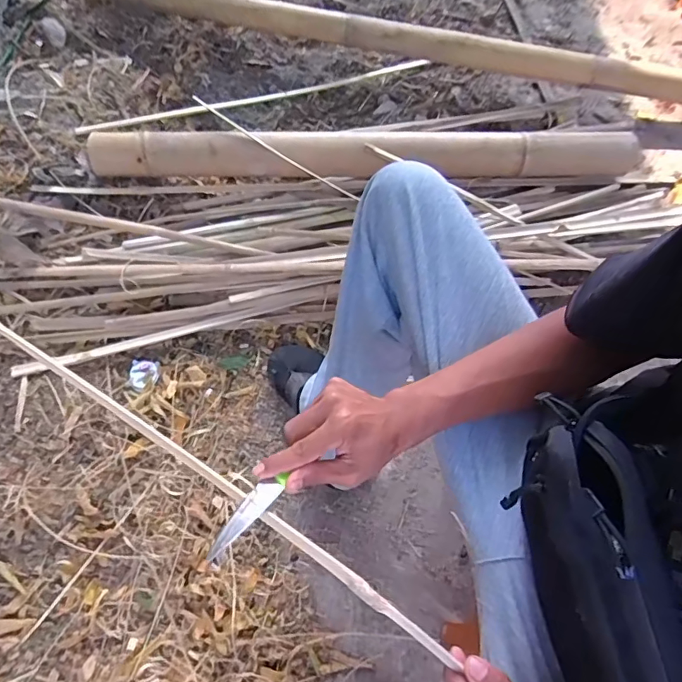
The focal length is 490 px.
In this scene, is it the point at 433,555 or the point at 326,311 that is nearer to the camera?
the point at 433,555

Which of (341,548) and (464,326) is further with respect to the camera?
(341,548)

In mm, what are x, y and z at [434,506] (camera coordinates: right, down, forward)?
(152, 267, 787)

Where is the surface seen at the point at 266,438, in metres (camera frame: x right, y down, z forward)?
(-0.127, 0.166, 0.831)

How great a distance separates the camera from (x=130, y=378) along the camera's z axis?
2.724ft

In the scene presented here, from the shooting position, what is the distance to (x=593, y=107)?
3.756 feet

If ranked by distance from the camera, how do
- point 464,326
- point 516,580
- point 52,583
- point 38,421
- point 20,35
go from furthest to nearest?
point 20,35
point 38,421
point 52,583
point 464,326
point 516,580

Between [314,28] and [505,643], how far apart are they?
1.230 m

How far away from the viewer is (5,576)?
0.685 metres

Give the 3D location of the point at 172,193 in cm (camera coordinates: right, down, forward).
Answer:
(-33.4, -29.3, 96.6)

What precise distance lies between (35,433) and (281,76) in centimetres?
94.0

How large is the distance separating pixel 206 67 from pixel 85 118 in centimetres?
30.7

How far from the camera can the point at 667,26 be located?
4.206 ft

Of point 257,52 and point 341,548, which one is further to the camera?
point 257,52

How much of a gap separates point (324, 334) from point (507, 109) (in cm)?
67.4

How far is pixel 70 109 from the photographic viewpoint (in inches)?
39.11

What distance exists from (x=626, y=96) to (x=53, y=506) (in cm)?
140.4

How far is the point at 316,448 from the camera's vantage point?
0.419 metres

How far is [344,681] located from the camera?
696 mm

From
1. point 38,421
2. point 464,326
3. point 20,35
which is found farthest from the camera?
point 20,35

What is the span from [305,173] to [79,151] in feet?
1.467

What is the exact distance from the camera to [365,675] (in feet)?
2.305

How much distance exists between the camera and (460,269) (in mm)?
540
